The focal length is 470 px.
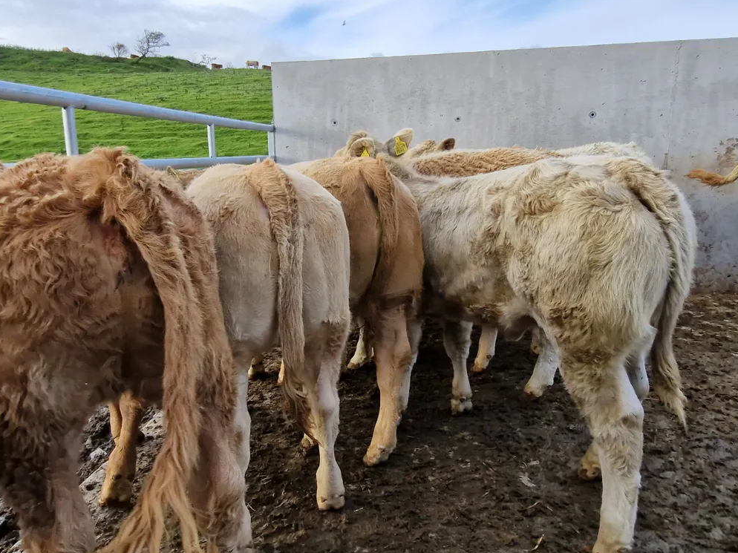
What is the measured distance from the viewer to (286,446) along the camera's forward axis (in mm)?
3073

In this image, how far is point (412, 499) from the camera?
2.63 meters

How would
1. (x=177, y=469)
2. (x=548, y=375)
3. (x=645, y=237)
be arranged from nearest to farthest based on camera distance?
(x=177, y=469), (x=645, y=237), (x=548, y=375)

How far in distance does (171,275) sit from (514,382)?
11.0 feet

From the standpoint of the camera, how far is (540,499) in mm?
2632

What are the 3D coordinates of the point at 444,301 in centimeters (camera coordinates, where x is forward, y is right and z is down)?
(318, 50, 17)

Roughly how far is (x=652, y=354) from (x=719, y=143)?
18.9ft

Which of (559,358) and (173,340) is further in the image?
(559,358)

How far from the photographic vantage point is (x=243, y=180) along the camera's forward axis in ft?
6.81

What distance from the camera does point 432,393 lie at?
3847 mm

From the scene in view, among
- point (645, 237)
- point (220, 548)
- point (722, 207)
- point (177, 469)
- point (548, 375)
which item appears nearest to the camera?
point (177, 469)

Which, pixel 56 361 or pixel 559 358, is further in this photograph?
pixel 559 358

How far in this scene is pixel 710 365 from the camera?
4279 mm

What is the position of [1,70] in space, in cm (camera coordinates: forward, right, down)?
(1575, -1260, -704)

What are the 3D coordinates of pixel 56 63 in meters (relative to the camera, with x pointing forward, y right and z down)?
(22.84, -15.47, -10.56)

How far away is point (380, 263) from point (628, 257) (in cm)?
134

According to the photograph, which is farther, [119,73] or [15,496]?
[119,73]

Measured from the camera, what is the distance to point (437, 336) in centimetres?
501

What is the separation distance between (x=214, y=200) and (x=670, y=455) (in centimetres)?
308

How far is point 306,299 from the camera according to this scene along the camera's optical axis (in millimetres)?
2128

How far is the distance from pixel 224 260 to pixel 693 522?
2656 mm

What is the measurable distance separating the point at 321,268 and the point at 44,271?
112cm

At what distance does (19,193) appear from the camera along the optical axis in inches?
53.0
